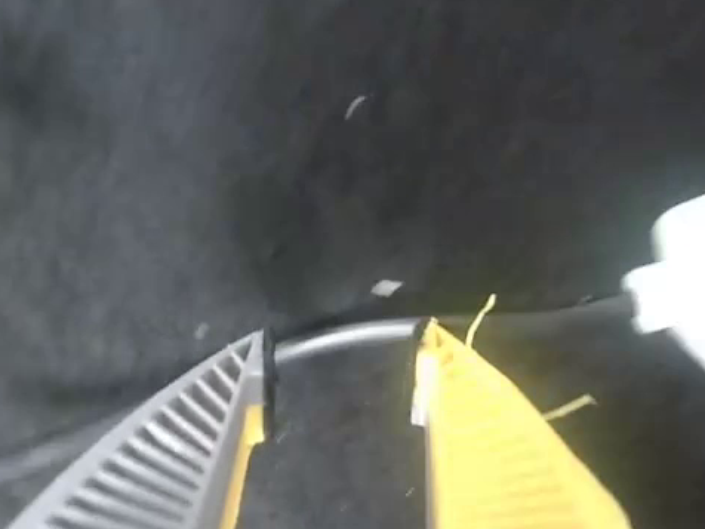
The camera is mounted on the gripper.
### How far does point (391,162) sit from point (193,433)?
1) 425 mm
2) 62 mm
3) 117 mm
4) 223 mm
2)

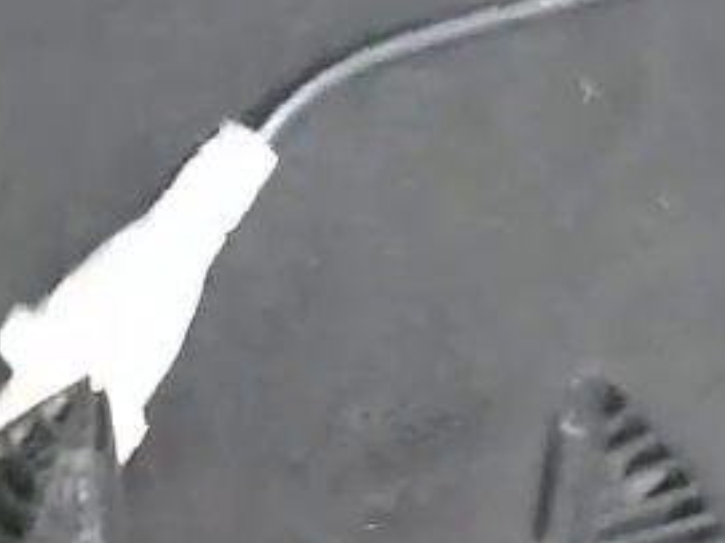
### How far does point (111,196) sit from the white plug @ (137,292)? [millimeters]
13 mm

